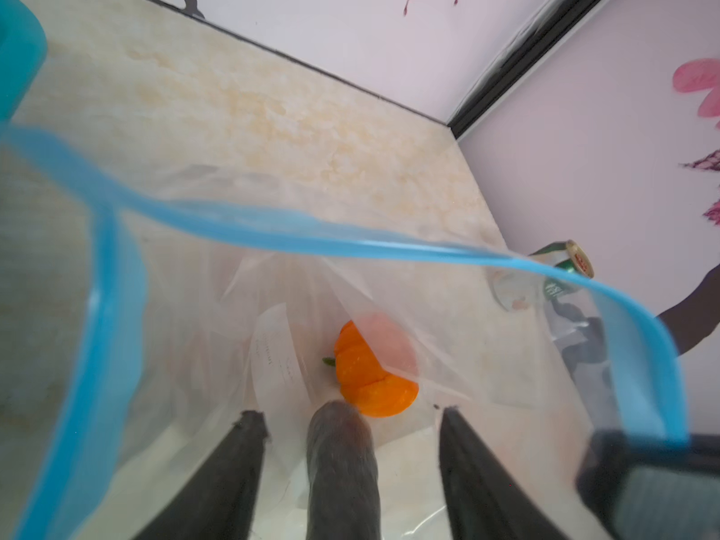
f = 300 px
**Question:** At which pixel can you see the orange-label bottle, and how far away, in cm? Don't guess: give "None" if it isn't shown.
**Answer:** None

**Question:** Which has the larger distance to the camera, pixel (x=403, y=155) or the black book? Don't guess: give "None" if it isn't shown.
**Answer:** None

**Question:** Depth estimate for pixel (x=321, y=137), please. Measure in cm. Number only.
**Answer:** 39.1

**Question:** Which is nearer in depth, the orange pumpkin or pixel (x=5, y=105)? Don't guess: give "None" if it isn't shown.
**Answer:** pixel (x=5, y=105)

